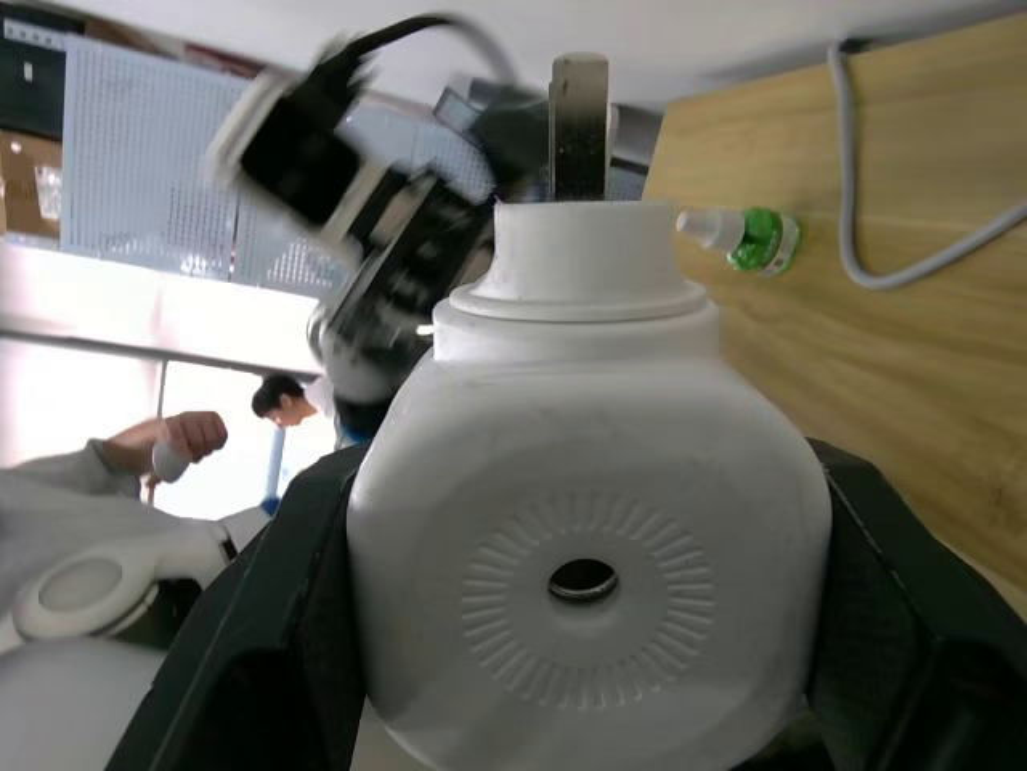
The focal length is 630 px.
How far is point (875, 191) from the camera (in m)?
0.388
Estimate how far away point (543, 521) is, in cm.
7.0
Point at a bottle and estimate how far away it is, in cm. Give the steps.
Location: (758, 240)
Opposite edges: (730, 263), (742, 212)
Span in pixels = √((742 − 730)² + (263 − 212)²) = 52 px
Physical span ≈ 3.8 cm
Distance = focal length × physical span ÷ span in pixels = 630 × 3.8 ÷ 52 = 46.0 cm
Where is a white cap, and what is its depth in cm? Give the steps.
Location: (718, 228)
Opposite edges: (705, 246), (715, 208)
Span in pixels = √((715 − 705)² + (246 − 208)²) = 39 px
Physical span ≈ 2.7 cm
Distance = focal length × physical span ÷ span in pixels = 630 × 2.7 ÷ 39 = 43.6 cm
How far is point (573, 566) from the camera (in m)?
0.076
